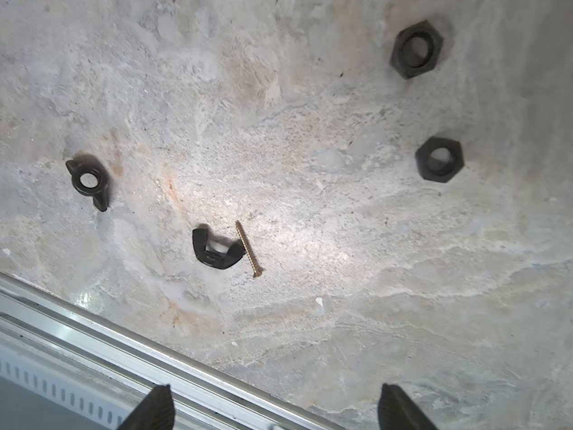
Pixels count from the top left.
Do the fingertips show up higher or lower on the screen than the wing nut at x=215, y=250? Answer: In the 2D image, the fingertips appear lower than the wing nut at x=215, y=250.
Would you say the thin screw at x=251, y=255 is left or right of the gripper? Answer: Hmm, left.
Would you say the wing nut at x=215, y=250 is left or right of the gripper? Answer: Hmm, left.
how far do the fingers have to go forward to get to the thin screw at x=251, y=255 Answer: About 123 millimeters.
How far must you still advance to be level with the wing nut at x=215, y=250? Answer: 132 millimeters in the pointing direction.
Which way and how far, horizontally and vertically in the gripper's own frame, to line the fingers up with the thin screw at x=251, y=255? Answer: Go 14 millimeters left and 25 millimeters down.
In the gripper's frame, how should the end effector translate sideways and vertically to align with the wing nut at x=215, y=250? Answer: Move 41 millimeters left and 25 millimeters down.
